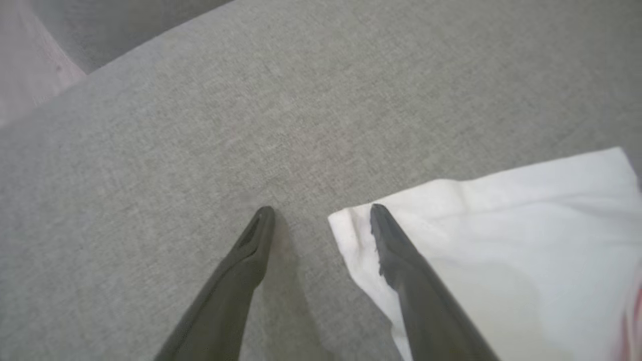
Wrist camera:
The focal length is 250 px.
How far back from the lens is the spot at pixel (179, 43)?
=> 14.3 cm
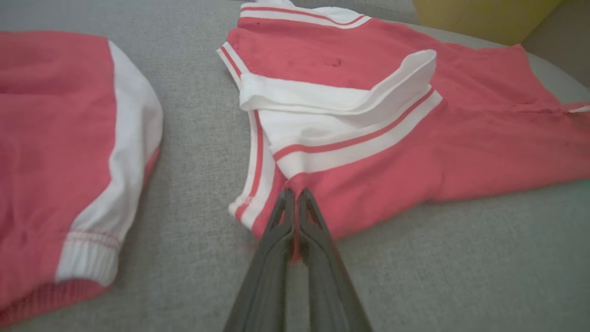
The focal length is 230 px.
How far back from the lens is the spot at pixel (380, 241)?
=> 13.1 cm
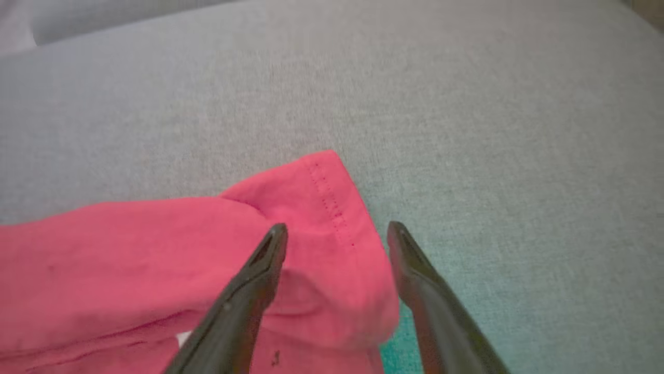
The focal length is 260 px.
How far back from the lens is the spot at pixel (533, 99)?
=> 17.3 cm
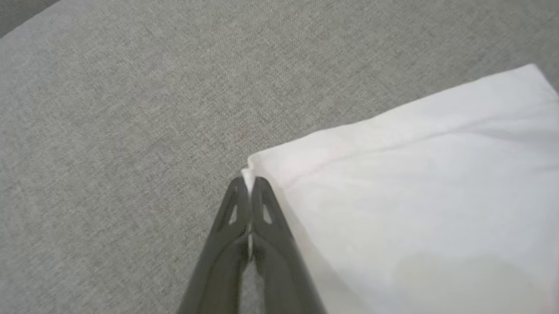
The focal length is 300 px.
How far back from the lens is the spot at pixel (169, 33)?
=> 12.4 cm
